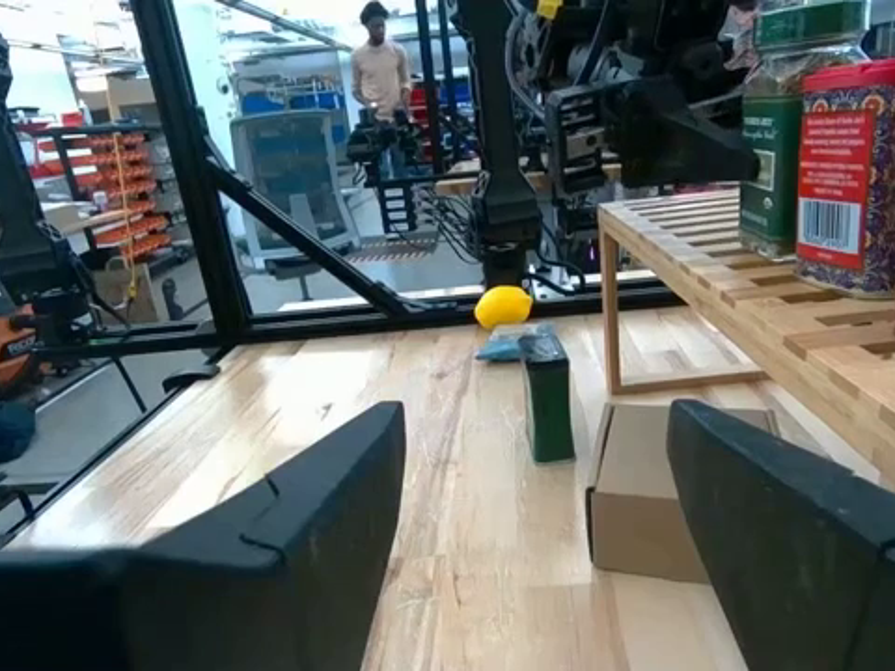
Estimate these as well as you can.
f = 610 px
If the camera panned left, would the brown cardboard box at 640,539's distance from the centre of the view grow?
a: yes b: no
a: yes
Of the right or left border of the picture, which does the red lid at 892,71 sit nearer to?
a: left b: right
b: right
